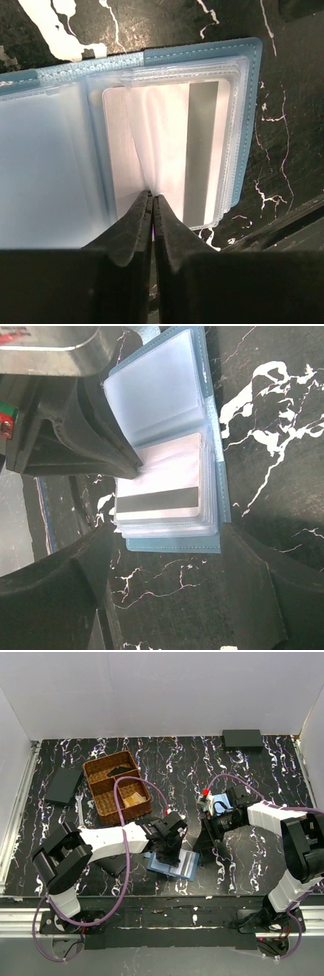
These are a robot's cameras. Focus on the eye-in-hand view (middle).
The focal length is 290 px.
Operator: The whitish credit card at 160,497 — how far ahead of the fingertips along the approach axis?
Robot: 46 millimeters along the approach axis.
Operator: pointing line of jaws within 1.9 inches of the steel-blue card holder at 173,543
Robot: no
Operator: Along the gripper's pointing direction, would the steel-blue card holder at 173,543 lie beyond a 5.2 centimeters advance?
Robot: no
